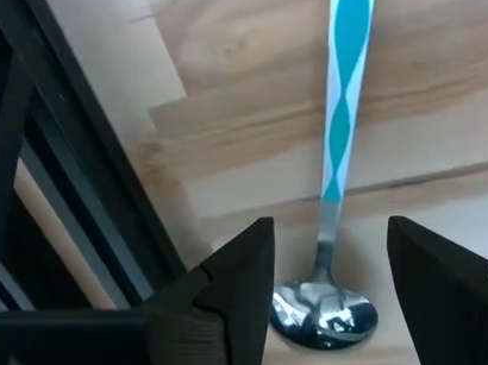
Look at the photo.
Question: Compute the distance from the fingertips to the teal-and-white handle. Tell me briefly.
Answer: That's about 0.059 metres.

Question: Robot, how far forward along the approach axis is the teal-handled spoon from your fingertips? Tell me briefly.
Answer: About 0.019 metres.

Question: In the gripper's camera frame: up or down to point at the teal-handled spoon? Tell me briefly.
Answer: Go down to aim at the teal-handled spoon.

